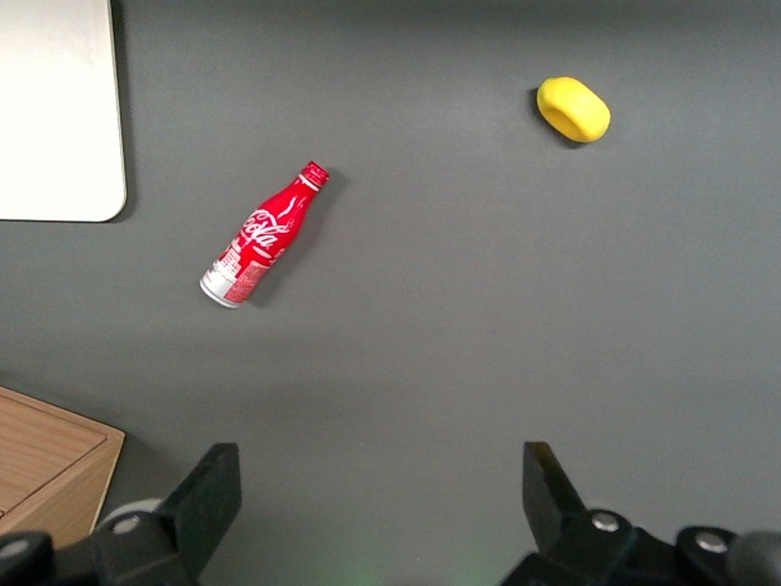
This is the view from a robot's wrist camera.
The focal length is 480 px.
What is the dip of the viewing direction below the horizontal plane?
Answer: About 80 deg
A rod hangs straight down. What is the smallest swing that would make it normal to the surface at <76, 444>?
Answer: About 88 deg
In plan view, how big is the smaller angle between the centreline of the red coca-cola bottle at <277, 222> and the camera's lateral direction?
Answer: About 50 deg
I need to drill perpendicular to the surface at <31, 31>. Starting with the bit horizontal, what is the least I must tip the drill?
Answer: About 90 deg
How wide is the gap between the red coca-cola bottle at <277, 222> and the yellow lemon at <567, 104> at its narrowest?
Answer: About 238 mm
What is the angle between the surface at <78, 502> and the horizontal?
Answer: About 89 deg
